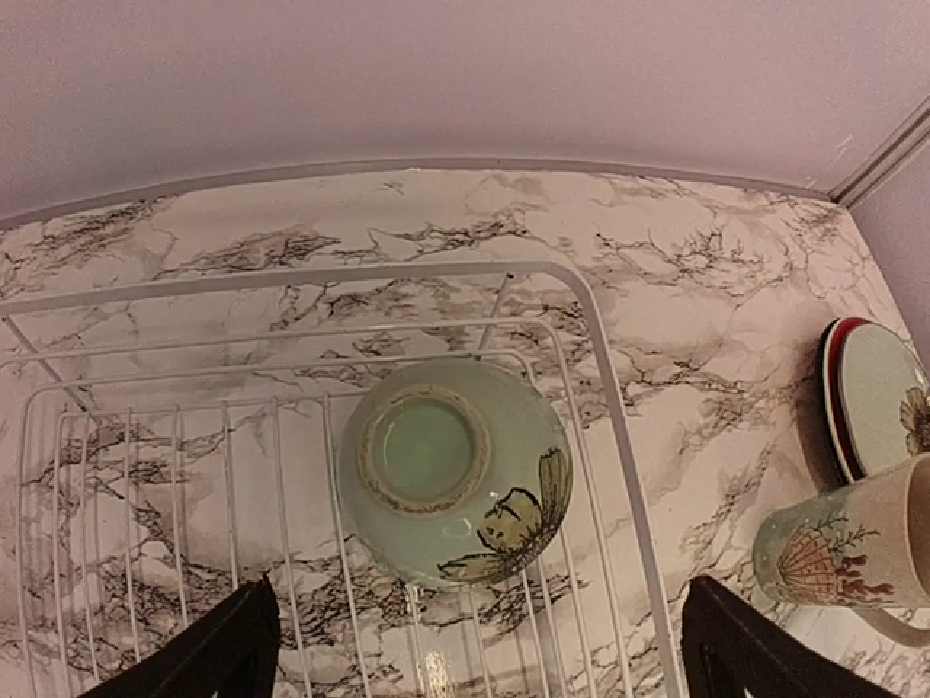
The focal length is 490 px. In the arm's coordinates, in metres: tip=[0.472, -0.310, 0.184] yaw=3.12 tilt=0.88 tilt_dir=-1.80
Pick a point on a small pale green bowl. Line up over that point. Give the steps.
Small pale green bowl: pixel (454, 473)
Going straight down, the gripper lands at: (406, 585)
Gap right in the picture ~ 0.010 m
Gap up in the picture ~ 0.047 m
Picture right, in the arm's axes = (cos(yaw), sin(yaw)) = (cos(3.12), sin(3.12)) = (-1.000, 0.022)
Picture up, in the arm's axes = (-sin(yaw), cos(yaw)) = (-0.022, -1.000)
Move = gap right * picture right + gap up * picture up = 0.010 * (-1.000, 0.022) + 0.047 * (-0.022, -1.000) = (-0.011, -0.047) m
Target = tip + move = (0.472, -0.310) + (-0.011, -0.047) = (0.461, -0.357) m
Length of the move = sqrt((-0.011)**2 + (-0.047)**2) = 0.048 m
Lined up before the move (within 0.02 m)? 0.048 >= 0.02, so no
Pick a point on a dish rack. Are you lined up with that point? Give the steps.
Dish rack: pixel (137, 428)
Going straight down, the gripper lands at: (406, 585)
Gap right in the picture ~ -0.170 m
Gap up in the picture ~ 0.077 m
Picture right, in the arm's axes = (cos(yaw), sin(yaw)) = (cos(3.12), sin(3.12)) = (-1.000, 0.022)
Picture up, in the arm's axes = (-sin(yaw), cos(yaw)) = (-0.022, -1.000)
Move = gap right * picture right + gap up * picture up = -0.170 * (-1.000, 0.022) + 0.077 * (-0.022, -1.000) = (0.168, -0.081) m
Target = tip + move = (0.472, -0.310) + (0.168, -0.081) = (0.640, -0.391) m
Length of the move = sqrt(0.168**2 + (-0.081)**2) = 0.187 m
Lined up (within 0.02 m)? 0.187 >= 0.02, so no
